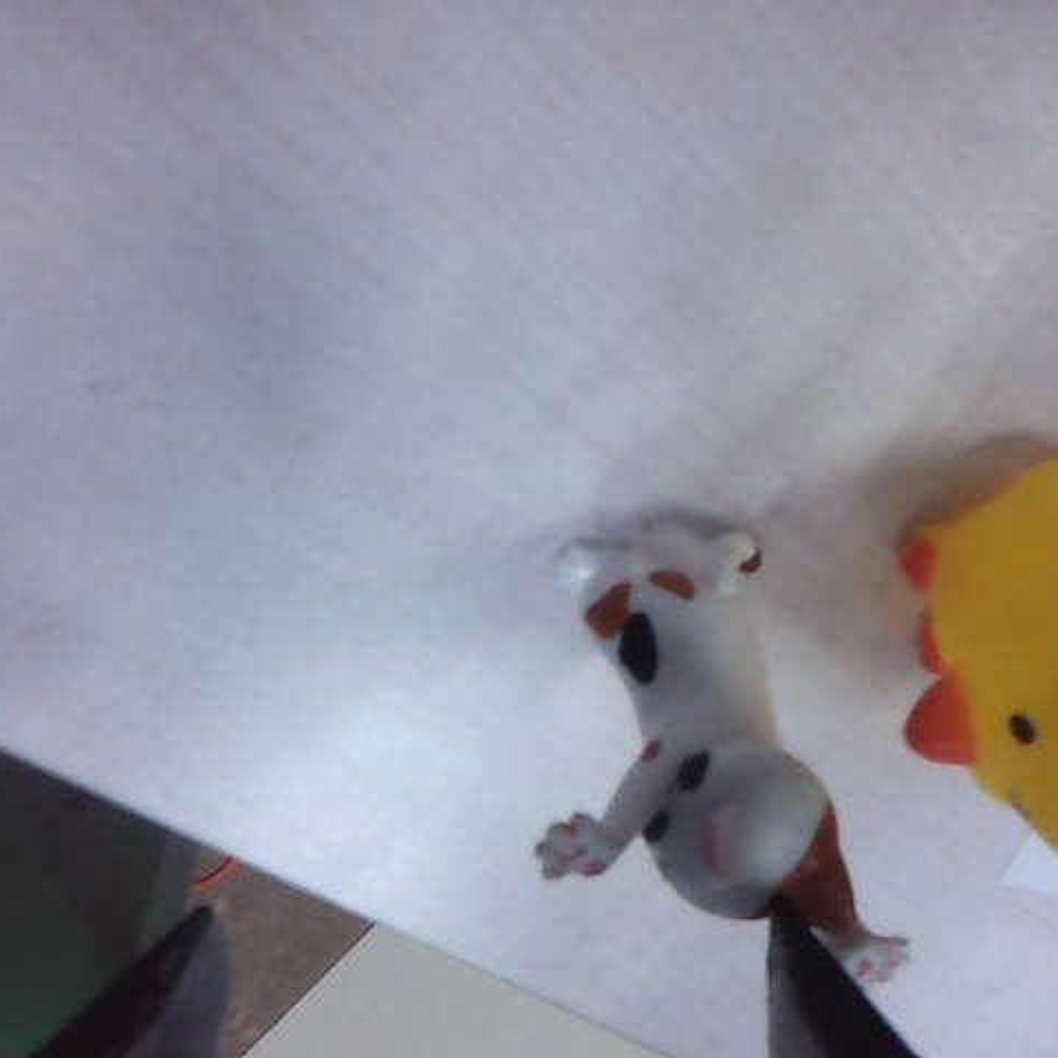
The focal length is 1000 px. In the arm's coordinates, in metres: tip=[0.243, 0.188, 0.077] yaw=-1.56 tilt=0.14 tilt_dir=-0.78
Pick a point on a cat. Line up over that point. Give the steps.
Cat: pixel (702, 750)
Going straight down, the gripper lands at: (509, 641)
Error right in the image ~ 0.021 m
Error up in the image ~ 0.008 m, ignoring height (the point only appears below the landing spot because of the viewpoint)
Image right, in the arm's axes = (cos(yaw), sin(yaw)) = (cos(-1.56), sin(-1.56)) = (0.011, -1.000)
Image up, in the arm's axes = (-sin(yaw), cos(yaw)) = (1.000, 0.011)
Move = error right * image right + error up * image up = 0.021 * (0.011, -1.000) + 0.008 * (1.000, 0.011) = (0.008, -0.021) m
Target = tip + move = (0.243, 0.188) + (0.008, -0.021) = (0.251, 0.167) m
Distance to move = sqrt(0.008**2 + (-0.021)**2) = 0.022 m
Already lined up (within 0.02 m)? 0.022 >= 0.02, so no
